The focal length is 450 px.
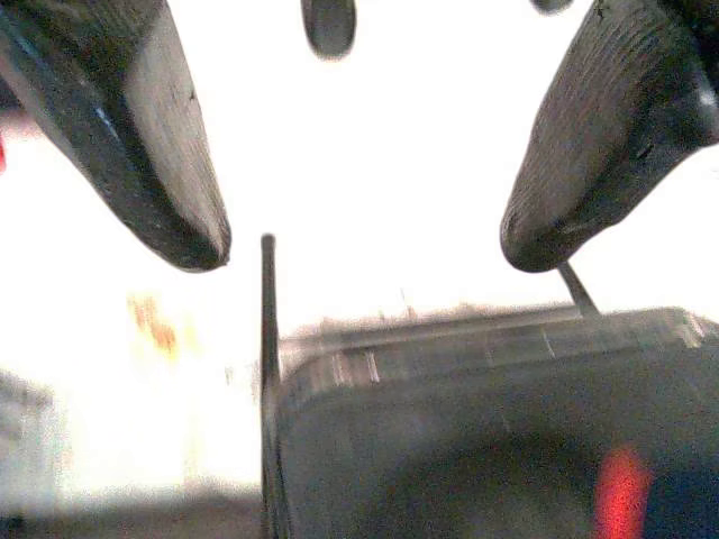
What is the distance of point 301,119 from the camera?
2.425 feet

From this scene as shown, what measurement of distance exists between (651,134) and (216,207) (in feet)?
0.249

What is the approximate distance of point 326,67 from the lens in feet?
2.329

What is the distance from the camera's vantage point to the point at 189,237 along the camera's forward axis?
3.12 inches

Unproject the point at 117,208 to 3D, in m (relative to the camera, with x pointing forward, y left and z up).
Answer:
(0.069, 0.038, 0.010)

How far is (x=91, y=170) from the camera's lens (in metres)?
0.062

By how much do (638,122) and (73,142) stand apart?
75 millimetres

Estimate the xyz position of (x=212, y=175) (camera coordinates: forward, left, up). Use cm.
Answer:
(9.2, 3.0, 2.0)

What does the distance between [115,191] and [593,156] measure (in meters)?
0.072

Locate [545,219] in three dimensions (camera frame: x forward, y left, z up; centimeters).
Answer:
(8.7, -3.6, 1.1)

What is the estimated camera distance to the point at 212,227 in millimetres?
88

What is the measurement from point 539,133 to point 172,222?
0.067 meters

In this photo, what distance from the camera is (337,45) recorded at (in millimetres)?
611

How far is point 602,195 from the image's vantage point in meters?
0.070

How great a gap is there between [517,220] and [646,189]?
0.109 feet

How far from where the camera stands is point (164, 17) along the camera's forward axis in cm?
6.7

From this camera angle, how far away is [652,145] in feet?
0.201
